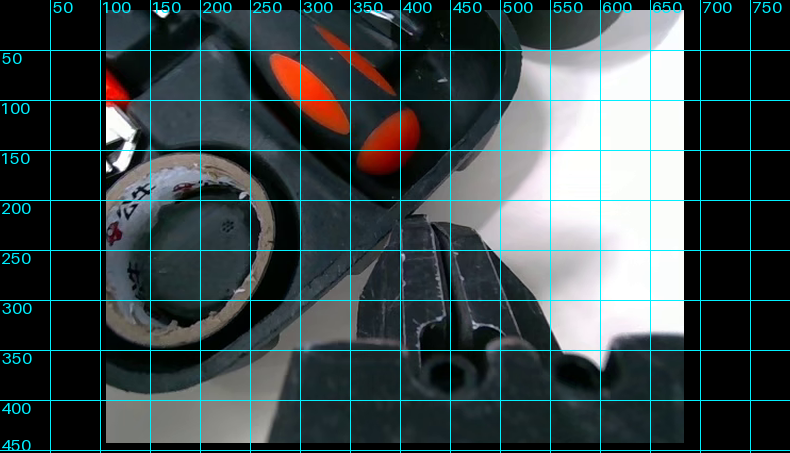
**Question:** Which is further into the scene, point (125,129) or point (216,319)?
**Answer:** Point (125,129)

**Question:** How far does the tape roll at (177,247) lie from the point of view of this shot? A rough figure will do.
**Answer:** 12 cm

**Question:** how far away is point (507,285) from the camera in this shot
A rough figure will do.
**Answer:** 7 cm

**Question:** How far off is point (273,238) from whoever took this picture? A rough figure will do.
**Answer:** 10 cm

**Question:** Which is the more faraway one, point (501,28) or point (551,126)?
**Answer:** Point (551,126)

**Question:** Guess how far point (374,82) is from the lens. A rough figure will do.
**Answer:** 12 cm

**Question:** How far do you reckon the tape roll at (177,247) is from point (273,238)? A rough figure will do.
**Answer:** 4 cm

